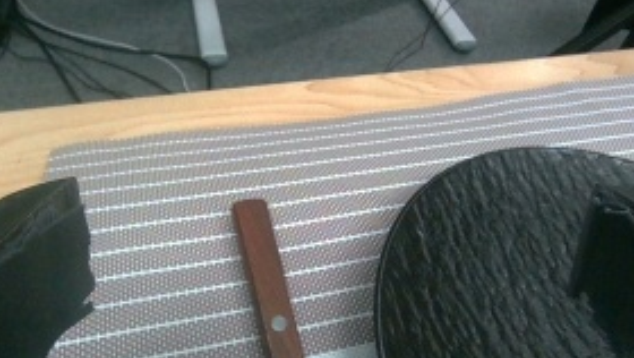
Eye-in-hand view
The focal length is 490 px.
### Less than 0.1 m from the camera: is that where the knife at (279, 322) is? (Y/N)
N

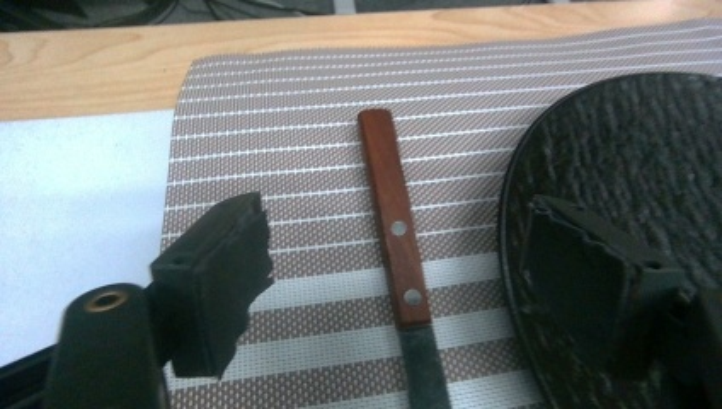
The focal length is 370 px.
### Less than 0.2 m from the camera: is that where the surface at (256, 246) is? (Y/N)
Y

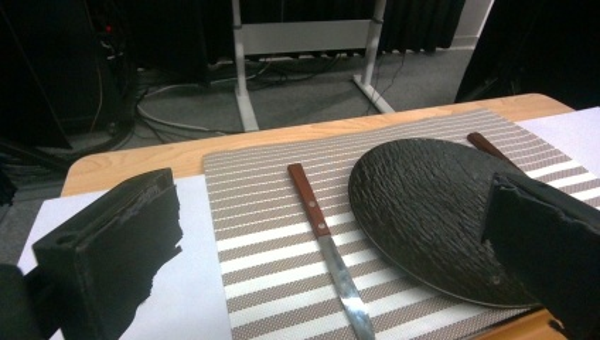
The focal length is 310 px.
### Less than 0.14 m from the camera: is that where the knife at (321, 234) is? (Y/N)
N

